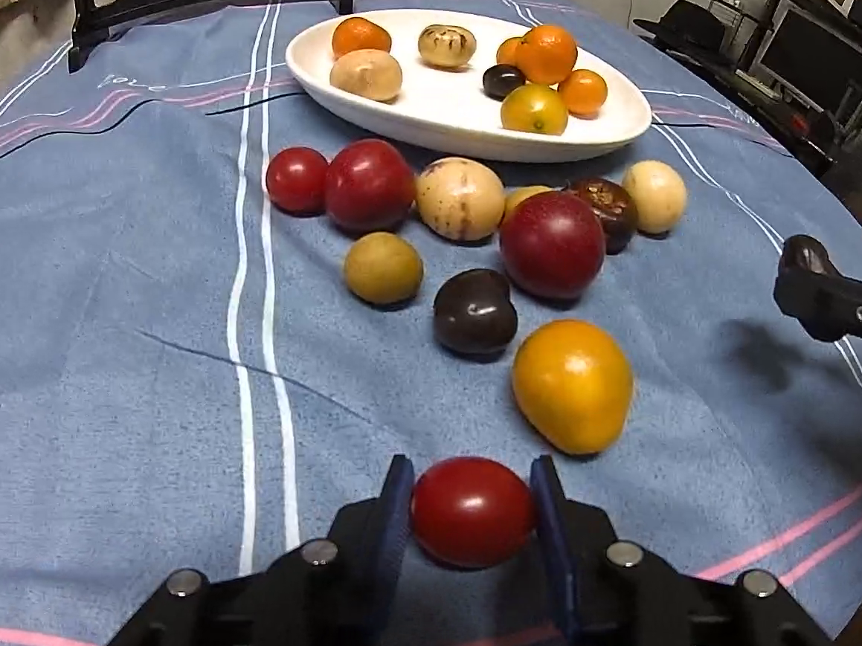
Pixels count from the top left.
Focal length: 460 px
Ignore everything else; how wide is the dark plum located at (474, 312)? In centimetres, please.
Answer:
2.8 centimetres
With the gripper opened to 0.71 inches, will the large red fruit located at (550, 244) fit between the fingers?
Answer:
no
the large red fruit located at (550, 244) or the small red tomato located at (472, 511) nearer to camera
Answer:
the small red tomato
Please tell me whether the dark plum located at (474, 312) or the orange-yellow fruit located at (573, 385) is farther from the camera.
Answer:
the dark plum
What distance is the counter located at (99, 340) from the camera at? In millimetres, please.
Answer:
131 millimetres
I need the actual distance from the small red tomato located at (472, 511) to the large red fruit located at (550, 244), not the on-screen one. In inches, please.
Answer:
3.9 inches
